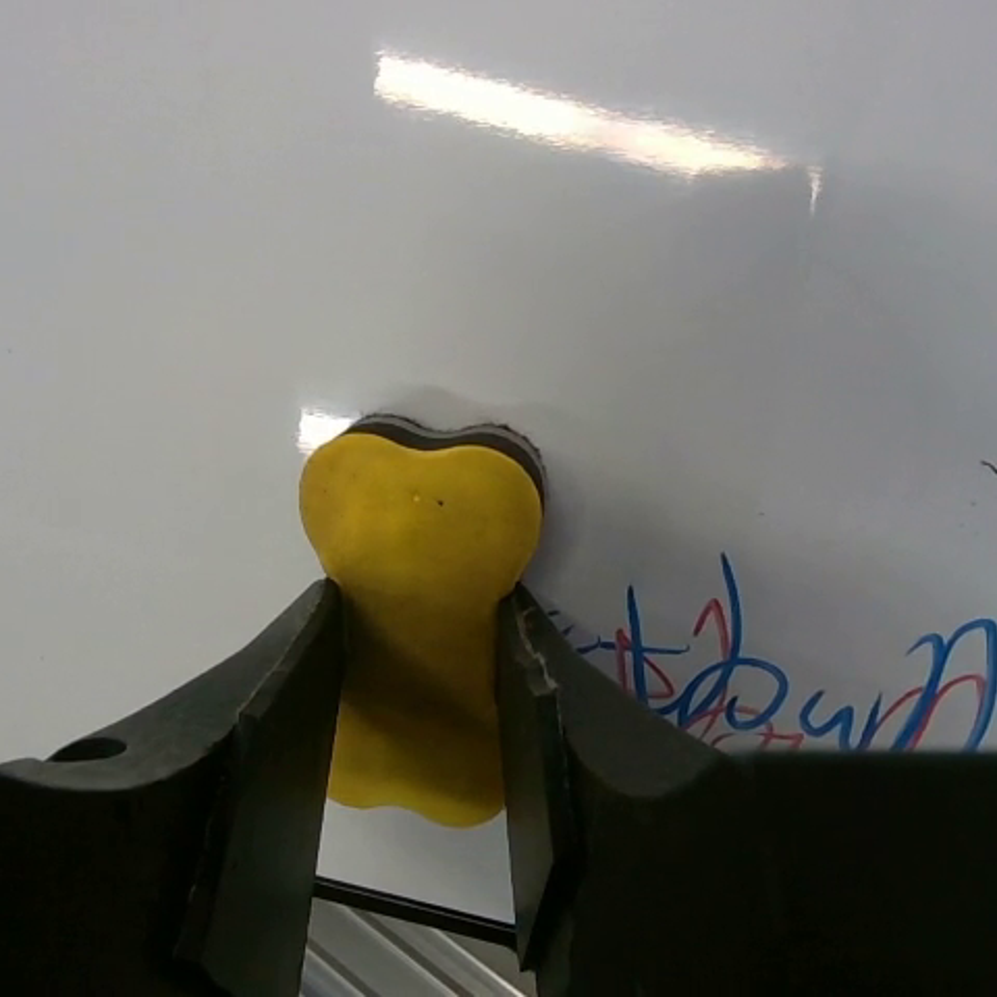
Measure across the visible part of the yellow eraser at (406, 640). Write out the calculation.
Physical size ≈ 7.1 cm
Endpoints: (390, 804), (428, 430)
Apparent size = √((428 - 390)² + (804 - 430)²) = 376 px
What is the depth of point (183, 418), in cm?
16.8
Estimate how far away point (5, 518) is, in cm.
18.3
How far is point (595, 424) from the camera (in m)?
0.153
